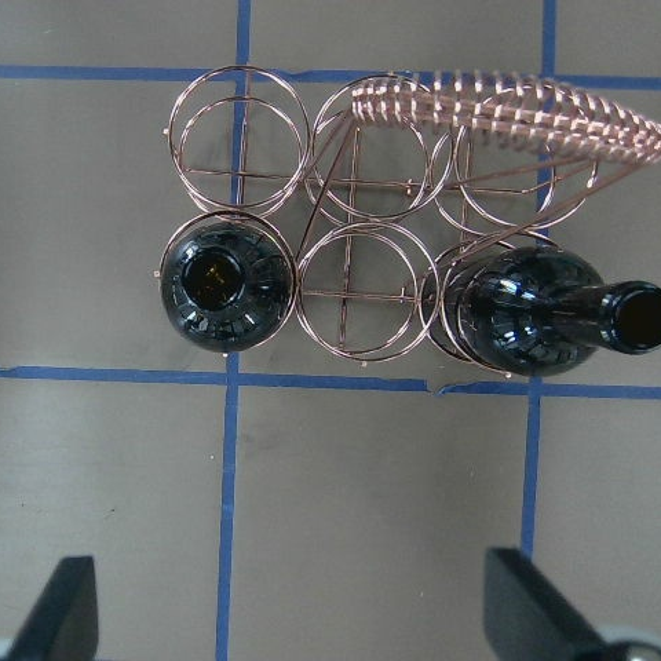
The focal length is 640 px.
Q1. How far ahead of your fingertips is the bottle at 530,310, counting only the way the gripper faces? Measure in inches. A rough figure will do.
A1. 6 in

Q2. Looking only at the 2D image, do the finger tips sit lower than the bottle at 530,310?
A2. yes

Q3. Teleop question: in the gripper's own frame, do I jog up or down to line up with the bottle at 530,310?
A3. up

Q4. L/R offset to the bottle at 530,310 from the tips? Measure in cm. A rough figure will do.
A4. right by 13 cm

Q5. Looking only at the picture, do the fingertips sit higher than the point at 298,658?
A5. yes

